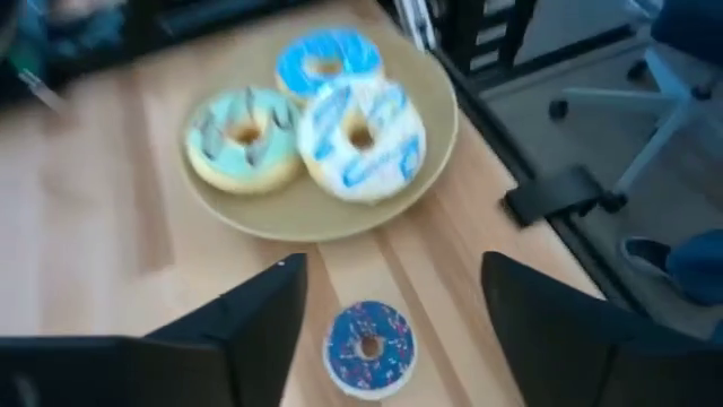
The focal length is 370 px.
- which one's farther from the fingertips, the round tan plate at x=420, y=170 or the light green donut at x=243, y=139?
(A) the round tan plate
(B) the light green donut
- (B) the light green donut
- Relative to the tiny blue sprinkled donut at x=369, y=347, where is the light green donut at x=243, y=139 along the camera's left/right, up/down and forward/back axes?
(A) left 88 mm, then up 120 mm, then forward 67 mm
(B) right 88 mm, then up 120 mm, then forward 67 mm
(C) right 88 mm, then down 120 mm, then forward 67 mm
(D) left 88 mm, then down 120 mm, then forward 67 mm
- (A) left 88 mm, then up 120 mm, then forward 67 mm
